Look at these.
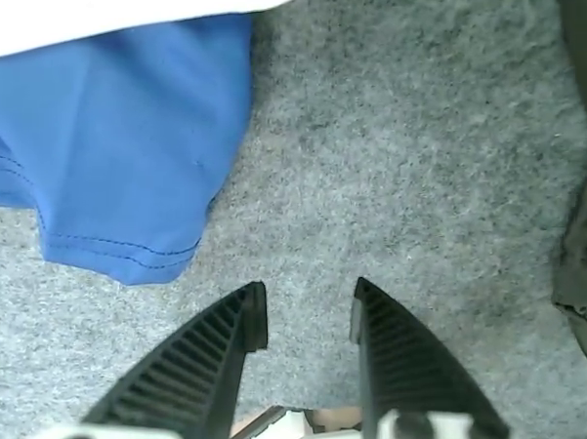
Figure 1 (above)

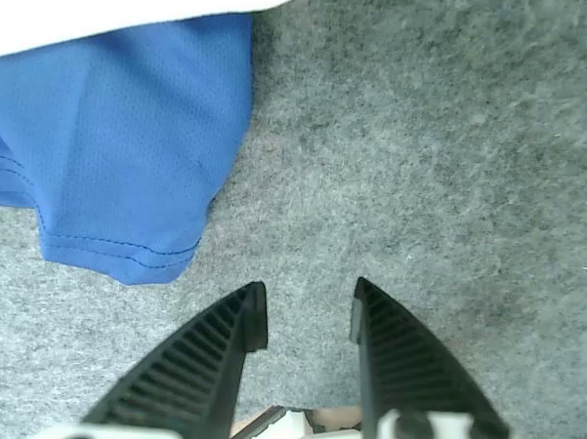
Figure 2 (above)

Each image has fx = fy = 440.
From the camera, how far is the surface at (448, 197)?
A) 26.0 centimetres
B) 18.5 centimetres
B
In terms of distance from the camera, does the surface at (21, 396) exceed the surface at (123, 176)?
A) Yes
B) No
A
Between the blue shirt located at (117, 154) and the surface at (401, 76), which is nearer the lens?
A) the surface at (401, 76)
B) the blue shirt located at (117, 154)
B
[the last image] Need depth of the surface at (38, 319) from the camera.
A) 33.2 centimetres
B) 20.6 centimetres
B
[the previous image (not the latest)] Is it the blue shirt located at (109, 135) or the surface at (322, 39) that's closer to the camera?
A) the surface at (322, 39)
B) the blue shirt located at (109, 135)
B
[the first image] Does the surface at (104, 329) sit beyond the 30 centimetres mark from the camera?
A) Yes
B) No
B
